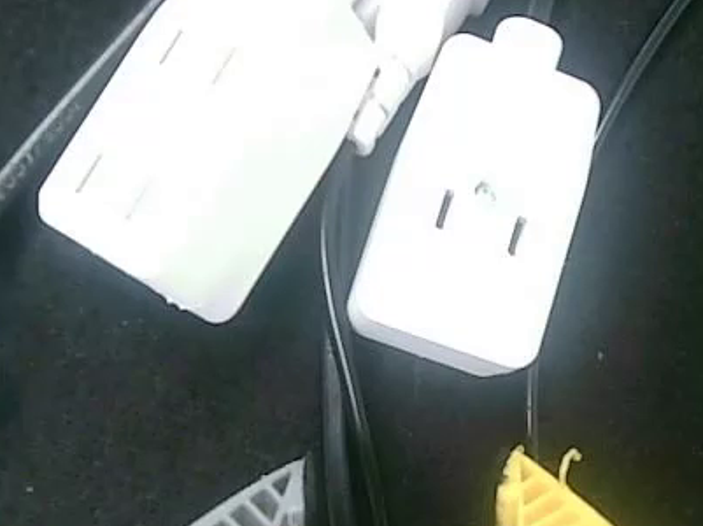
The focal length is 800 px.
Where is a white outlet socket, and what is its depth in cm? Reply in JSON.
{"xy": [463, 190], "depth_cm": 12.6}
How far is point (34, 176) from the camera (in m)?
0.135
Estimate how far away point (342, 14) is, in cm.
12.3
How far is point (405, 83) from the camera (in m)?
0.129
